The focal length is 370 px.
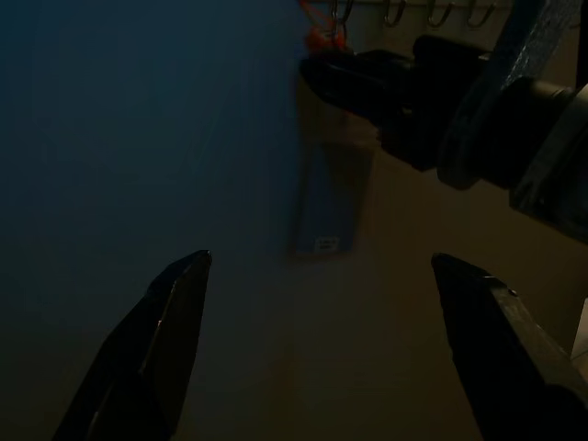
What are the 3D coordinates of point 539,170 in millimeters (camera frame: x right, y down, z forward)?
(88, -18, 130)

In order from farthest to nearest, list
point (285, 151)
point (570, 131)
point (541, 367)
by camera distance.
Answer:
point (285, 151)
point (570, 131)
point (541, 367)

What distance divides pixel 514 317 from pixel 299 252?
20.0cm

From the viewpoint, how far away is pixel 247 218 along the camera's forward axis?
24.5 centimetres

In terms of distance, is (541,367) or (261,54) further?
(261,54)

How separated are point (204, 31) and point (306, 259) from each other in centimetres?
16.2

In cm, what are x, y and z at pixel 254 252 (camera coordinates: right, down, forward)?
(-2.7, 2.1, 25.4)

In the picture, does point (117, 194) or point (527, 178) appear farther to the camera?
point (117, 194)

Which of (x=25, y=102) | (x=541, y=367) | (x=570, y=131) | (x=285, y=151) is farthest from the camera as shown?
(x=285, y=151)

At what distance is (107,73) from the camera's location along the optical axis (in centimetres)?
19.1

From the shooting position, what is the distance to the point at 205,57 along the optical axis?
0.209m

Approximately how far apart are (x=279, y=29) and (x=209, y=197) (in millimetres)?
111

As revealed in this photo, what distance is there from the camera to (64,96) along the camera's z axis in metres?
0.186

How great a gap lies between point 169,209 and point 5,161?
84 millimetres

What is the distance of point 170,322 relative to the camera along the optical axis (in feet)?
0.257

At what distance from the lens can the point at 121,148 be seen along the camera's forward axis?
0.203 m

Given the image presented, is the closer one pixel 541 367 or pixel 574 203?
pixel 541 367

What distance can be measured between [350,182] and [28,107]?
7.82 inches

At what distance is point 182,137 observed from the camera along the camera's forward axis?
0.705 ft

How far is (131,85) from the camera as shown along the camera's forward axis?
0.647ft

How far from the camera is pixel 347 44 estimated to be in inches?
9.49

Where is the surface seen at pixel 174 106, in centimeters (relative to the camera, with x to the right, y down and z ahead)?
(-6.8, -6.6, 20.9)
